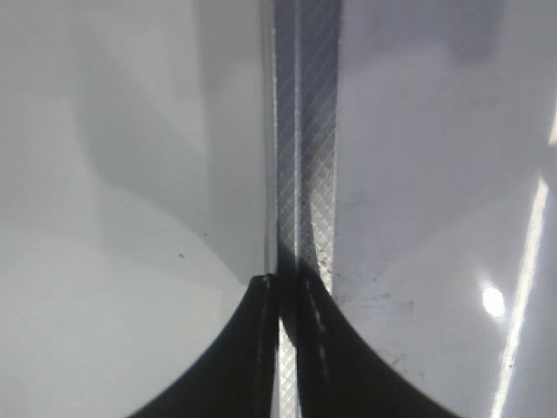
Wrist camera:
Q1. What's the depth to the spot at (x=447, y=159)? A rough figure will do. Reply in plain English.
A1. In camera coordinates, the spot at (x=447, y=159) has a depth of 0.12 m.

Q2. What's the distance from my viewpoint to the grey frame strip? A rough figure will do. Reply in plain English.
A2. The distance from the camera to the grey frame strip is 0.11 m.

